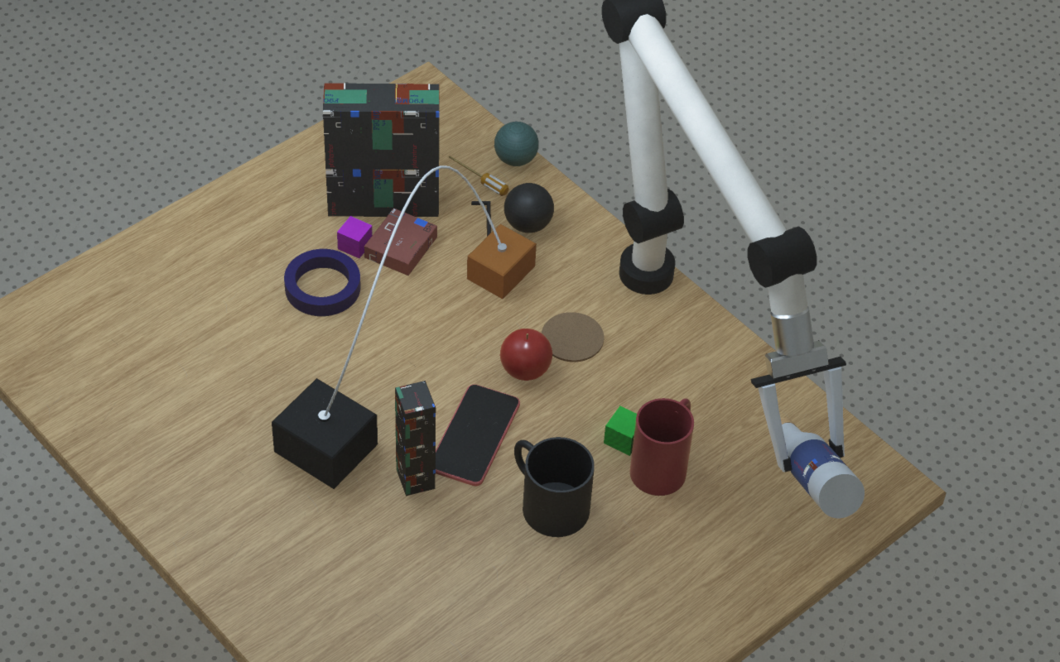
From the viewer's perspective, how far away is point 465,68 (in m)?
4.460

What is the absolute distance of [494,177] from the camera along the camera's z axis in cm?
318.5

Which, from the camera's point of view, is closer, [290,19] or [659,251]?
[659,251]

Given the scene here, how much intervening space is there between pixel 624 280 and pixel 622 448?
0.974ft

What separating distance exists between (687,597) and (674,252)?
4.885 feet

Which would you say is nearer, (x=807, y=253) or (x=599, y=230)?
(x=807, y=253)

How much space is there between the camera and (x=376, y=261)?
3.089 meters

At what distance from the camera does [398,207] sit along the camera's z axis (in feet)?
10.292

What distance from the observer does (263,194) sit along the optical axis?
3172 millimetres

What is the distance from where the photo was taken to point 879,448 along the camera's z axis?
2.910m

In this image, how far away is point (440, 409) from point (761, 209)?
538mm

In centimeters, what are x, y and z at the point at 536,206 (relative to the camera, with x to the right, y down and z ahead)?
(0.9, -17.8, 308.9)

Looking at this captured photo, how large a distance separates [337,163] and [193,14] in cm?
159.2

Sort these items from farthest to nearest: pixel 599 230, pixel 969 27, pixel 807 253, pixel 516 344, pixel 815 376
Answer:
1. pixel 969 27
2. pixel 815 376
3. pixel 599 230
4. pixel 516 344
5. pixel 807 253

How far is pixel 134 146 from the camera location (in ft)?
14.038

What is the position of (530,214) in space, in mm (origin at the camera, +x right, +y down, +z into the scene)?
(1, -166, 3090)

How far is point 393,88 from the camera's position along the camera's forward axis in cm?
302.0
